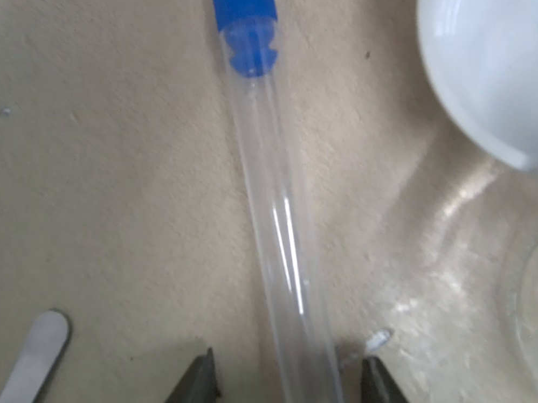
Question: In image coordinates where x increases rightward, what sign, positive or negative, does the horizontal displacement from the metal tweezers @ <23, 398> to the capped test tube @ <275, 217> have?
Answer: positive

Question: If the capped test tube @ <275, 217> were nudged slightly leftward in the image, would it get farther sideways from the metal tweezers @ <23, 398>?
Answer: no

